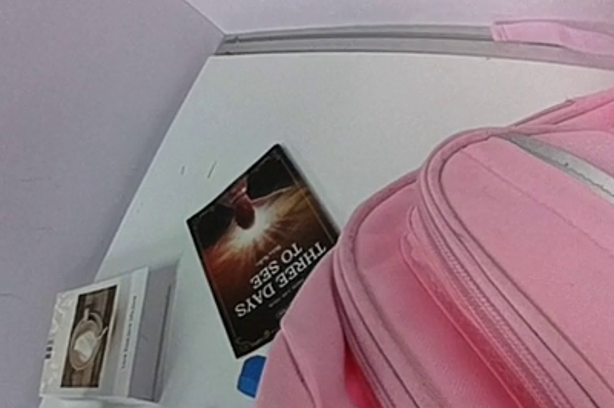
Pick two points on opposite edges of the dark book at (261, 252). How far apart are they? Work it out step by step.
Actual size ≈ 14.6 cm
Endpoints: (214, 293), (318, 203)
Apparent size = √((318 − 214)² + (293 − 203)²) = 138 px
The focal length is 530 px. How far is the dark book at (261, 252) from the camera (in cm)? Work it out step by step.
Distance = focal length × actual size ÷ apparent size = 530 × 14.6 ÷ 138 = 56.1 cm
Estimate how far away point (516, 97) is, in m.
0.424
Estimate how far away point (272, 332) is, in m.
0.501
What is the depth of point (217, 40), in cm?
81.6
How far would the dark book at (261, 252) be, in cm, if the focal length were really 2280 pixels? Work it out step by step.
Distance = focal length × actual size ÷ apparent size = 2280 × 14.6 ÷ 138 = 241.2 cm
